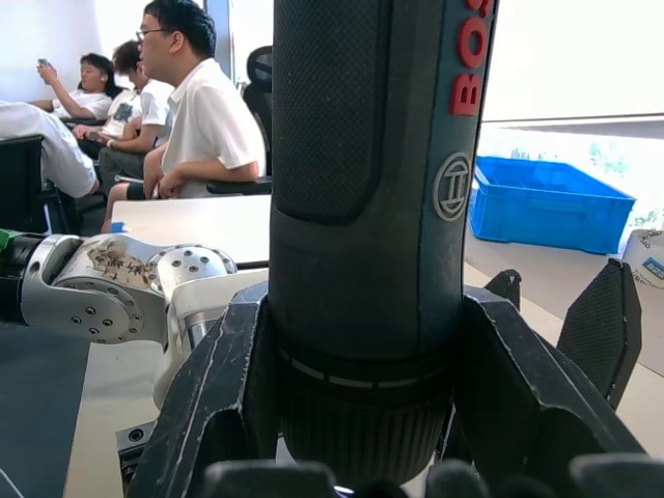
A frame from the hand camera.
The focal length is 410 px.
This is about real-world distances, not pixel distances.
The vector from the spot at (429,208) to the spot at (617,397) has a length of thirteen centimetres.
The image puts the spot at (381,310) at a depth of seven centimetres.
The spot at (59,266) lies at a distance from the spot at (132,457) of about fourteen centimetres.
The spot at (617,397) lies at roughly fourteen centimetres from the camera.
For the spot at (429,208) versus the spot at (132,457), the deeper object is the spot at (132,457).
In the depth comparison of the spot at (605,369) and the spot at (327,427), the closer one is the spot at (327,427).
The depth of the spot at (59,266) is twenty-five centimetres.
